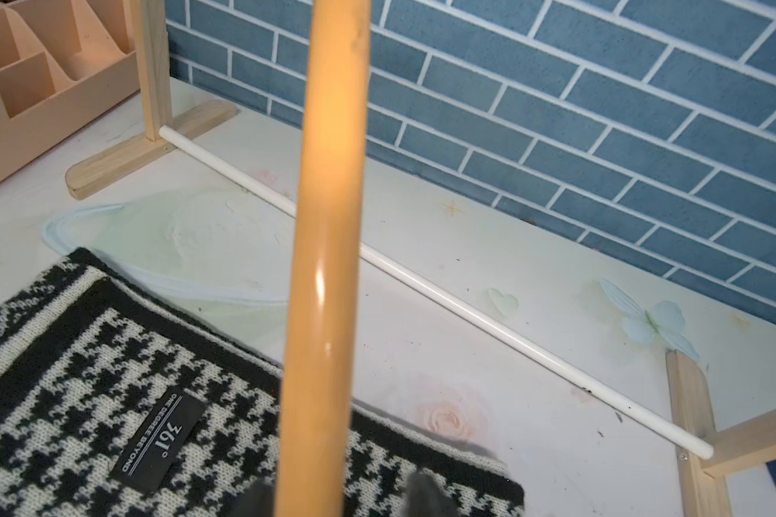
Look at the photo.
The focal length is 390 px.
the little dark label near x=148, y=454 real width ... 2.6 cm
